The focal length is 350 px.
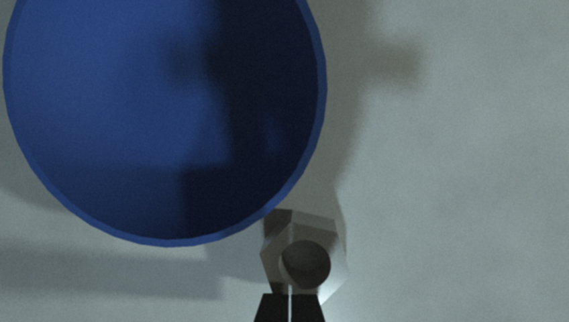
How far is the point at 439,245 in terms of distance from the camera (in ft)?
0.500

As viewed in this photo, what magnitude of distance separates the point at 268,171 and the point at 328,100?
0.040 m

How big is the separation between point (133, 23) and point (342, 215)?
0.117 metres

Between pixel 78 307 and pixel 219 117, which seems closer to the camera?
pixel 219 117

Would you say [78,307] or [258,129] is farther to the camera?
[78,307]

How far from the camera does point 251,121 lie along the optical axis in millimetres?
146

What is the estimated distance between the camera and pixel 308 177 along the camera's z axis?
0.152 meters

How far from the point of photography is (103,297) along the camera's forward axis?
16.6 cm

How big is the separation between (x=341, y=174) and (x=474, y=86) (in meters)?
0.064

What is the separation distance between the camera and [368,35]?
0.142m

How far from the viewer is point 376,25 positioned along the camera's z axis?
0.464 ft

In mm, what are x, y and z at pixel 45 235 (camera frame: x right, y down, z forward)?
(-110, 34, 163)

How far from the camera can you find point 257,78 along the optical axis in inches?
5.64

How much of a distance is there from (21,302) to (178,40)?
0.476 ft

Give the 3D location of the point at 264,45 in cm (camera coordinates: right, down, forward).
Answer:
(-0.8, -4.5, 13.7)

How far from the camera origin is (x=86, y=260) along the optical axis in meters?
0.164

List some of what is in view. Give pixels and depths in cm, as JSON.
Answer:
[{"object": "nut", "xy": [304, 279], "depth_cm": 15.0}, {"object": "bowl", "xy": [166, 110], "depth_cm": 14.8}]
